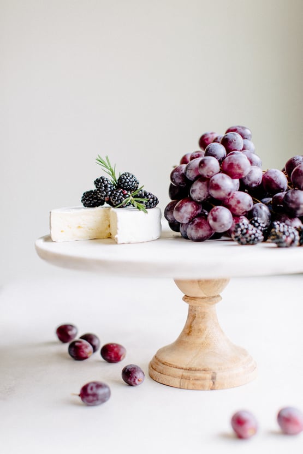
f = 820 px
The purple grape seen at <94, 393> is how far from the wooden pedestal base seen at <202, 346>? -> About 0.118 m
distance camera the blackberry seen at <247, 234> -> About 0.700 m
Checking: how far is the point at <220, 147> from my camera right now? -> About 0.751 m
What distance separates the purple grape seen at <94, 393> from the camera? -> About 0.711 m
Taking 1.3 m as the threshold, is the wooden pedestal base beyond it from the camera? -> No
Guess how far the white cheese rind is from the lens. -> About 0.799 m
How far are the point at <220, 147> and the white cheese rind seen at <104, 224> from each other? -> About 0.138 m
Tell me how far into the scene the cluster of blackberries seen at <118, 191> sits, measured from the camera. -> About 0.803 m
